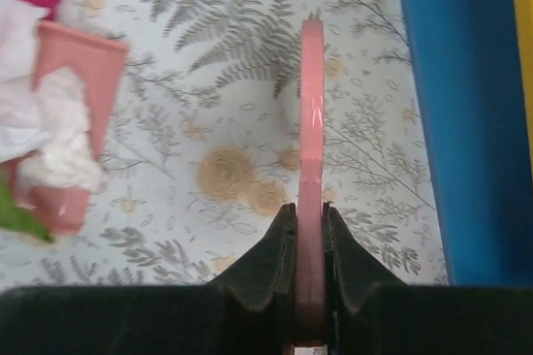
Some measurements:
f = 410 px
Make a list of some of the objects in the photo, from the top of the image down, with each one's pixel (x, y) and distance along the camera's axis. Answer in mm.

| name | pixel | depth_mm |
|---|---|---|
| pink tray | [99, 62] | 288 |
| white cloth | [67, 161] | 295 |

